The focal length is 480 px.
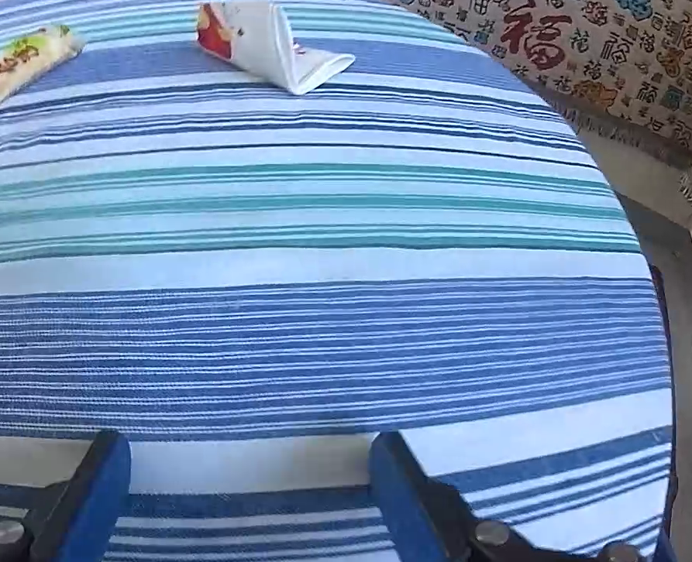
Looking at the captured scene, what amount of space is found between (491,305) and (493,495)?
6.7 centimetres

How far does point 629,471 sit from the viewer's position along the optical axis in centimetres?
13.3

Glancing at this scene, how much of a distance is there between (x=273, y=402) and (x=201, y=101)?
0.16m

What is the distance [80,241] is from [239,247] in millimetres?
58

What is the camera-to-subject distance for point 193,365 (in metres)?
0.13

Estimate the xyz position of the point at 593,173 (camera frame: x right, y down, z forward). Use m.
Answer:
(0.142, -0.061, 0.239)

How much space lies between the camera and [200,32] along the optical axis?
0.23 metres

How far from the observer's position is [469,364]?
147 millimetres

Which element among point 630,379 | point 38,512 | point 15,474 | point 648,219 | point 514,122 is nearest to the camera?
point 38,512

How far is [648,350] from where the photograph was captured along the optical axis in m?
0.17

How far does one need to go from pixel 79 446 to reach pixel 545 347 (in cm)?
15.1

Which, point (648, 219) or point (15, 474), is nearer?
point (15, 474)

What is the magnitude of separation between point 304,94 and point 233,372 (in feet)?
0.53

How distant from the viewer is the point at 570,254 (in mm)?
191

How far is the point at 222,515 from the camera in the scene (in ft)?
0.35

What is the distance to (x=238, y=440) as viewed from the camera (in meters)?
0.12

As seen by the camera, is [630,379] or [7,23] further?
[7,23]

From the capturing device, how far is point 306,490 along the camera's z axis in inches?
4.52

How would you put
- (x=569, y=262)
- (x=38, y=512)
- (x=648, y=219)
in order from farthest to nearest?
1. (x=648, y=219)
2. (x=569, y=262)
3. (x=38, y=512)

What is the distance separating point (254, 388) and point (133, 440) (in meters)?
0.04

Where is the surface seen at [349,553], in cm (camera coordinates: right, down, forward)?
(0.3, 6.8, 10.6)

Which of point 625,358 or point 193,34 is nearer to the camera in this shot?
point 625,358

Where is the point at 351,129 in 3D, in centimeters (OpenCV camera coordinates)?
(0.4, -7.1, 21.8)
